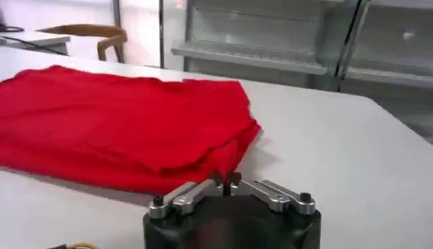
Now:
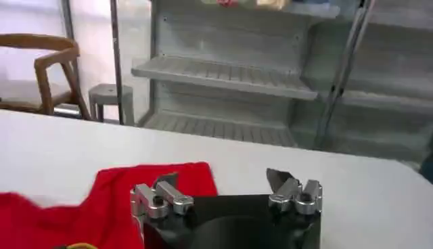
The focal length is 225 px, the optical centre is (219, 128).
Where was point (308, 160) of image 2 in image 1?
[298, 92]
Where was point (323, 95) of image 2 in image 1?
[332, 70]
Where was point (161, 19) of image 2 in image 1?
[194, 8]
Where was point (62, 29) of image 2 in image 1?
[112, 19]
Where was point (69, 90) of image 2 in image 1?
hidden
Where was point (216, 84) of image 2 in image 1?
[240, 61]
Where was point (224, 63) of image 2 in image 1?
[247, 46]
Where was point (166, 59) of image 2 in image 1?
[197, 42]
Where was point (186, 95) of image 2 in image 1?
[214, 75]
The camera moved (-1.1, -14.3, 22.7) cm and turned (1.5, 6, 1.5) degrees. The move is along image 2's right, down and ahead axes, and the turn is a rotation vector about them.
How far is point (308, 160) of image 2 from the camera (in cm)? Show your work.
Same point in image 1: (298, 92)
Lens distortion: small
Without the rotation = (298, 92) rotated by (-1.5, -6, -1.5) degrees = (271, 97)
Shift in y = 97 - 160 = -63 px
Pixels from centre = 97 - 128 = -31 px
Depth = (focal length * move down - pixels from centre * move ahead) / shift = (225 * (-14.3) - (-31) * 22.7) / (-63) = (-3217.5 - (-703.7)) / (-63) = -2513.8 / (-63) = 39.9 cm
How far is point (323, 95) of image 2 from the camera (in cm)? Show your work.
Same point in image 1: (332, 70)
Lens distortion: small
Without the rotation = (332, 70) rotated by (-1.5, -6, -1.5) degrees = (302, 76)
Shift in x = 302 - 323 = -21 px
Pixels from centre = 302 - 219 = 83 px
Depth = (focal length * move right - pixels from centre * move ahead) / shift = (225 * (-1.1) - 83 * 22.7) / (-21) = (-247.5 - 1884.1) / (-21) = -2131.6 / (-21) = 101.5 cm
